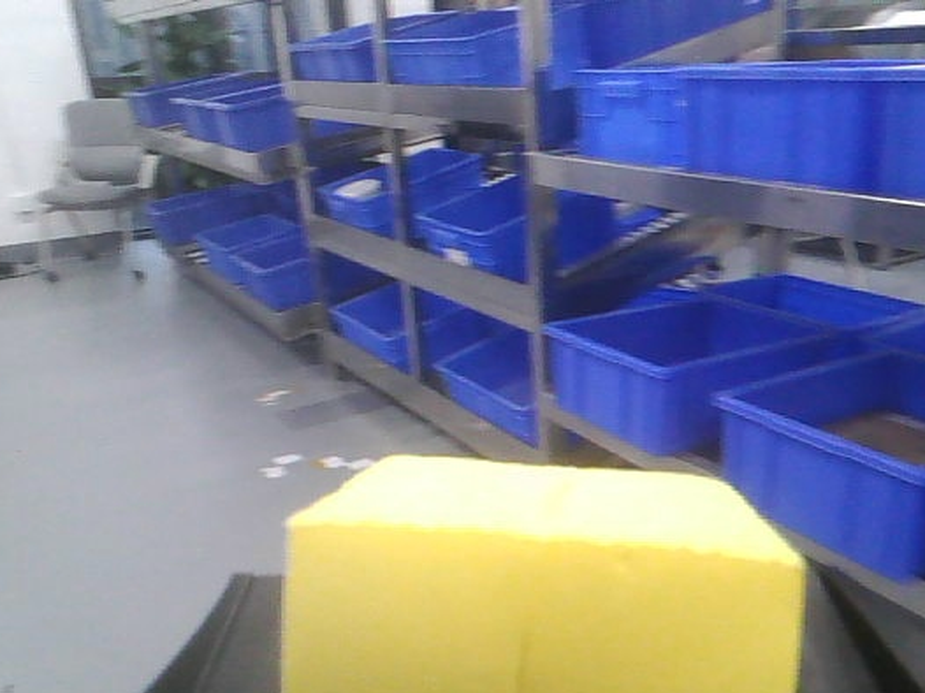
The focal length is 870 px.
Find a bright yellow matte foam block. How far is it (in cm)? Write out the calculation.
Position in the image: (546, 649)
Endpoints: (282, 649), (799, 649)
Size in the image = 799 - 282 = 517 px
Real size ~ 5.0 cm
Depth = focal length * real size / size in the image = 870 * 5.0 / 517 = 8.4 cm
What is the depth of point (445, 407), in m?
2.54
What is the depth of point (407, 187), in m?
2.49
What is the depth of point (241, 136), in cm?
312.6
